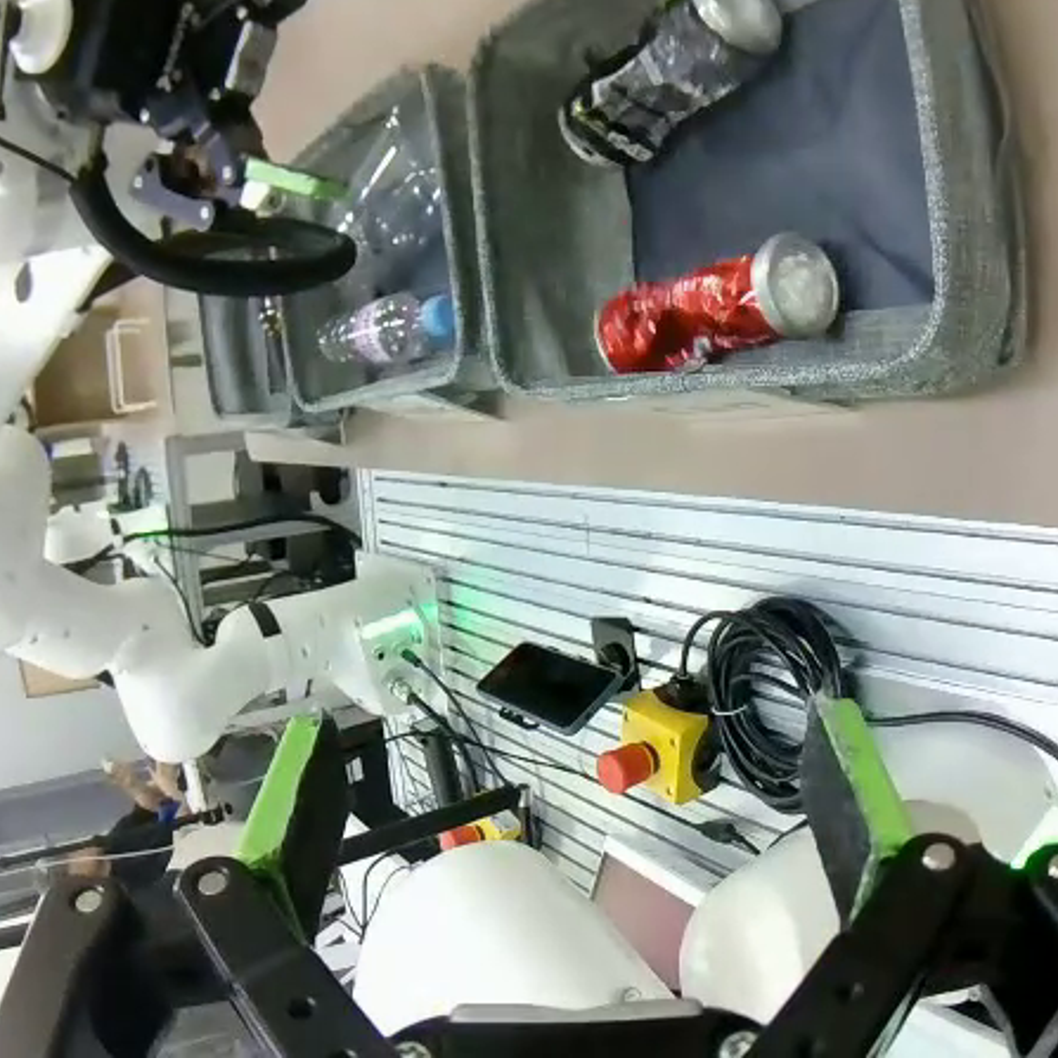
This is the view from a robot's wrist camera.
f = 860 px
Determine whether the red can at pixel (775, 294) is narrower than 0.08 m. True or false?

true

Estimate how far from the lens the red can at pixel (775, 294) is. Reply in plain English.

Roughly 0.366 m from the viewpoint.

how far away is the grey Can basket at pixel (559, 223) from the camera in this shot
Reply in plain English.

The camera is 0.512 m from the grey Can basket at pixel (559, 223).

